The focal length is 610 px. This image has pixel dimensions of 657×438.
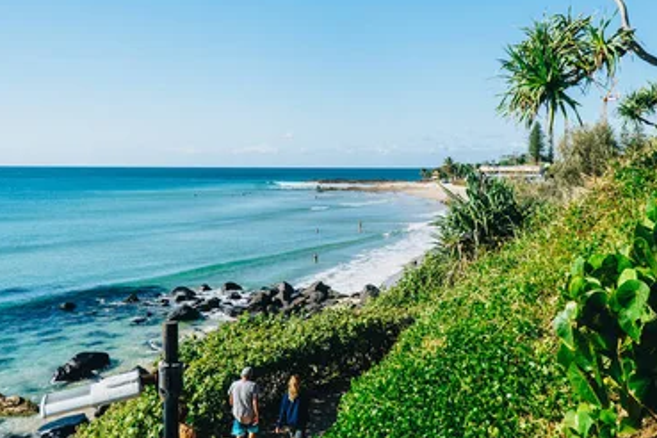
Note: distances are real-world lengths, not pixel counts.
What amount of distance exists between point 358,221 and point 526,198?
51.6m

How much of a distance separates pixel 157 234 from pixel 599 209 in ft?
171

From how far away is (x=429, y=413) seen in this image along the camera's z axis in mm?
7832

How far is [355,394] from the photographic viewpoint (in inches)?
399

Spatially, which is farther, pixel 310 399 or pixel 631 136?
pixel 631 136

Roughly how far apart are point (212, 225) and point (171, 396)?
2474 inches

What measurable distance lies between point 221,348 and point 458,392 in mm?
6639

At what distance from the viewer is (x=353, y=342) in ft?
47.3

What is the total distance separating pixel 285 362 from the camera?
42.4 feet

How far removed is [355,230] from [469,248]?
145 ft

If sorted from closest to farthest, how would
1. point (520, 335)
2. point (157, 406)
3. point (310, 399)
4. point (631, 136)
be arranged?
point (520, 335)
point (157, 406)
point (310, 399)
point (631, 136)

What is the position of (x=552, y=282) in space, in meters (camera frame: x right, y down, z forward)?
(3.89, 1.10, 10.44)

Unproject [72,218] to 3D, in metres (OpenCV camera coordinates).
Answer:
(-30.79, -0.08, 73.99)

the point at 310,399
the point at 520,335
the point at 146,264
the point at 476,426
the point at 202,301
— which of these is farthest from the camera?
the point at 146,264

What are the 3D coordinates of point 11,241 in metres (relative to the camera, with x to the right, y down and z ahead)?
(-27.45, 1.95, 53.49)

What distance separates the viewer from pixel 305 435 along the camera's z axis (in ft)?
38.0

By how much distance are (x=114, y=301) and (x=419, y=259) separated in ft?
60.5

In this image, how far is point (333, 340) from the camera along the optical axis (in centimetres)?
1395

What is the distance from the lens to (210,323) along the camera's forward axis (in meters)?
29.1

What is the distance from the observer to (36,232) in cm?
5996

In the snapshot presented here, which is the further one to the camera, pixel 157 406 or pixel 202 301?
pixel 202 301

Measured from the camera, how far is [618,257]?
2258mm

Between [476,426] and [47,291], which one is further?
[47,291]
